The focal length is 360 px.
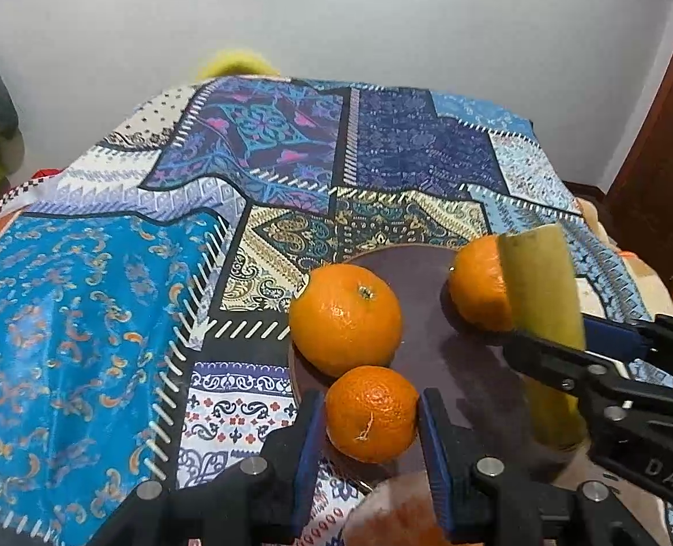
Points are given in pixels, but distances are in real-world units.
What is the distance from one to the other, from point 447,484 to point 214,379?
6.08 inches

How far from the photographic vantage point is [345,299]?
17.6cm

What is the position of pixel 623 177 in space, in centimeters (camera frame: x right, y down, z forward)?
(168.3, -63.9, 155.5)

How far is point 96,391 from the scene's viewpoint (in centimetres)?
16.5

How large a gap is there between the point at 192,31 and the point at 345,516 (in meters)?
1.27

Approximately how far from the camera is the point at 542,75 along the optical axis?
1.20 metres

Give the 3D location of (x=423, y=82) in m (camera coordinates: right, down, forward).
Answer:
(0.311, -0.744, 1.195)

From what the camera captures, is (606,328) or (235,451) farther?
(235,451)

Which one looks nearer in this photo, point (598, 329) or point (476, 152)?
point (598, 329)

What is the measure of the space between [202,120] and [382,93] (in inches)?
11.53

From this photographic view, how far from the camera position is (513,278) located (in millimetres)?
139

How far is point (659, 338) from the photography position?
12.0 centimetres

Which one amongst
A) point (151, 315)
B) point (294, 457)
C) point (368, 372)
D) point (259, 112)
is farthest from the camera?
point (259, 112)

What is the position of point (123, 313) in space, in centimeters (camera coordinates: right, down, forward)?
(-14.0, 2.2, 20.0)

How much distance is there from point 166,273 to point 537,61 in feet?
5.31

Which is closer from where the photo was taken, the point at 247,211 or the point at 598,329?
the point at 598,329

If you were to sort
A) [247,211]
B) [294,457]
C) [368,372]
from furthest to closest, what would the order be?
[247,211]
[368,372]
[294,457]

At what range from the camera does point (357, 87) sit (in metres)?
0.52

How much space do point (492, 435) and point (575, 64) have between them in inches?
69.50

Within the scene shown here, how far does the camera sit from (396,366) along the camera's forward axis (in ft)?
0.68

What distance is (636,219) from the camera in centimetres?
147.3

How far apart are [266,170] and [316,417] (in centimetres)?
29.2

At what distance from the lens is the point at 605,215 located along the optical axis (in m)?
1.71
